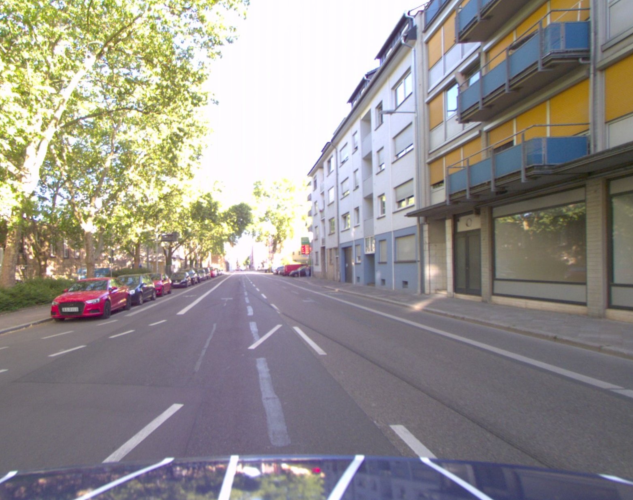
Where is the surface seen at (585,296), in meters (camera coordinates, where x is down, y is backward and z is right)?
(1.25, -11.19, 6.60)

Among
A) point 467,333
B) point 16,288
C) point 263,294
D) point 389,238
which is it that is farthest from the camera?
point 389,238

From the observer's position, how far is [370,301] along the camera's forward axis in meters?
18.1

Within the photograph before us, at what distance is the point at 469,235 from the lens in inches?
618

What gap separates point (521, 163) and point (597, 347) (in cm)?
497

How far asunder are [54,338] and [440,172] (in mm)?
16241

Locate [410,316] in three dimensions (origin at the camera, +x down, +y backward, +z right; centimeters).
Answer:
(224, -1314, 288)

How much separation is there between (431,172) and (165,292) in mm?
15743

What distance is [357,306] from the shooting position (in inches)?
635

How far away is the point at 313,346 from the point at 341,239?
25642 millimetres

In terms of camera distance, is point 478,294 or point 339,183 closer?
point 478,294

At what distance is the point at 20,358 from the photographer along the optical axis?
249 inches

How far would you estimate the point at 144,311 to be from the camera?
1409 cm

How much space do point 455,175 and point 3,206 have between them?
15836 millimetres

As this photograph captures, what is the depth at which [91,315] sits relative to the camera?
1045cm

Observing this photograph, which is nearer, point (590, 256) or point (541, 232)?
point (590, 256)

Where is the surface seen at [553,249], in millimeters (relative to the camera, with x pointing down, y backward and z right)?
(65, -14948, 7815)

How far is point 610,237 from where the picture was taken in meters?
10.6

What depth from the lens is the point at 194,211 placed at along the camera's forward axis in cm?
3187

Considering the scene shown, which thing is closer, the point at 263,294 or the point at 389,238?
the point at 263,294

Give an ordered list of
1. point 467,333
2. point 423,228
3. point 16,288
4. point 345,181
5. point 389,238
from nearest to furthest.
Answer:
1. point 467,333
2. point 16,288
3. point 423,228
4. point 389,238
5. point 345,181

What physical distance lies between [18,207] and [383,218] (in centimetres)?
1891

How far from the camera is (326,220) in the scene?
126 feet
